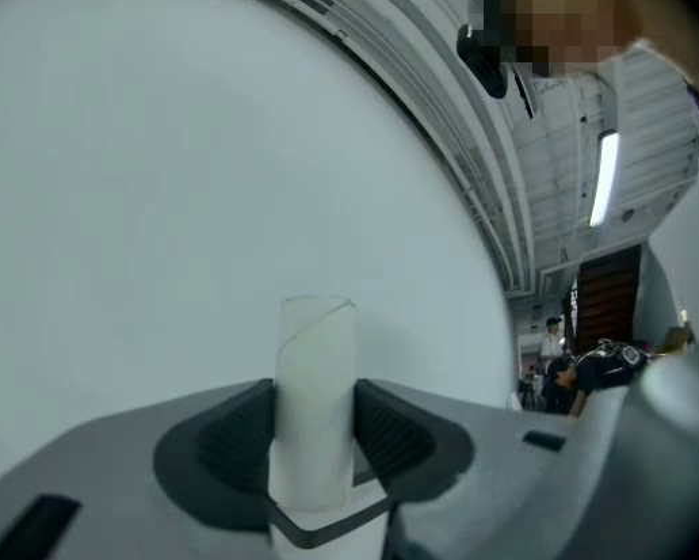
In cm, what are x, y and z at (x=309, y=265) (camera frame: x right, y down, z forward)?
(-5.3, -2.0, 26.6)

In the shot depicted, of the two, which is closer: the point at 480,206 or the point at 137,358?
the point at 137,358

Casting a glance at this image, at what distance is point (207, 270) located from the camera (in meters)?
0.172

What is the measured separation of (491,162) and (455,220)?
0.628 metres

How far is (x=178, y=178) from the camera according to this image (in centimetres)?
16.6

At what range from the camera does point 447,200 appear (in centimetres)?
113.9

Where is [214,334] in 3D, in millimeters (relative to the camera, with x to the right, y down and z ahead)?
(-125, 52, 162)

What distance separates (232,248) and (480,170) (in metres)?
1.878

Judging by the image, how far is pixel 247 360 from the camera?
0.179 meters

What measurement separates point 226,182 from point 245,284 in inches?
5.22

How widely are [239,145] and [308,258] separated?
193 millimetres

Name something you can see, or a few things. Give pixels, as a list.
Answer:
- tube [316,388]

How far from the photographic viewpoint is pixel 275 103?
1.011 ft

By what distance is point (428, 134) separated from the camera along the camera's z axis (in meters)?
1.265

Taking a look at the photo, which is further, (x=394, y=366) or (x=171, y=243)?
(x=394, y=366)

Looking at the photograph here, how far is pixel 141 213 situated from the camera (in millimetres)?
134

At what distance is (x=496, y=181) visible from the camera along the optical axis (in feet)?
4.455
